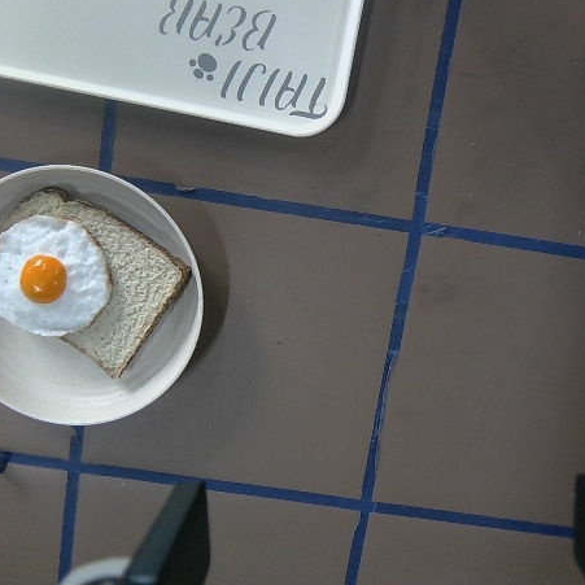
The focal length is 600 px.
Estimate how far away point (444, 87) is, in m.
0.459
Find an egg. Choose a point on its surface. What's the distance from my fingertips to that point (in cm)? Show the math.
Where the fingertips would meet: pixel (386, 490), depth ≈ 16.0 cm
Egg: pixel (47, 283), depth ≈ 44.1 cm
Forward = object depth - fingertip depth = 44.1 - 16.0 = 28.1 cm
Right of the fingertips ≈ -22.7 cm
Down from the fingertips ≈ -5.1 cm
Distance = sqrt(forward^2 + right^2 + down^2) = sqrt(28.1^2 + (-22.7)^2 + (-5.1)^2) = 36.5 cm
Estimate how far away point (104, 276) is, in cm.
45.1
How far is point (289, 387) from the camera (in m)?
0.492
